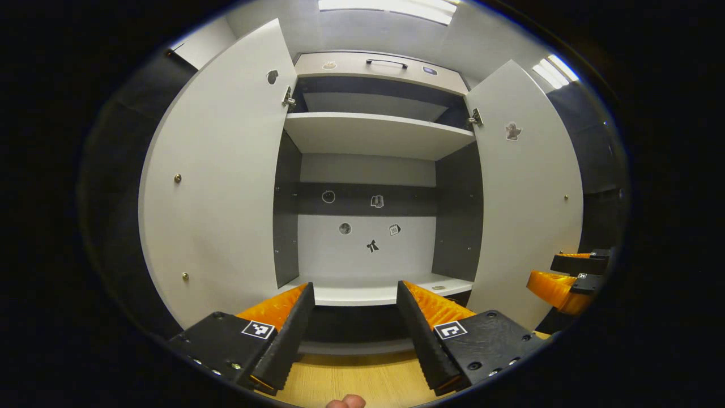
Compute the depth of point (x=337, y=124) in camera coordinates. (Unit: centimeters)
33.9 centimeters.
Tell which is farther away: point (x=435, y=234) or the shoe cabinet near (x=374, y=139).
Point (x=435, y=234).
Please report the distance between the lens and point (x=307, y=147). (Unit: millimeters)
477 millimeters.
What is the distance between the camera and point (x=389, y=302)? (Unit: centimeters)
30.2 centimeters.
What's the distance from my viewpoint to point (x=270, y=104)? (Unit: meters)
0.231 meters.
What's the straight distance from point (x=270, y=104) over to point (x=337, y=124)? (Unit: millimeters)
150 millimeters.
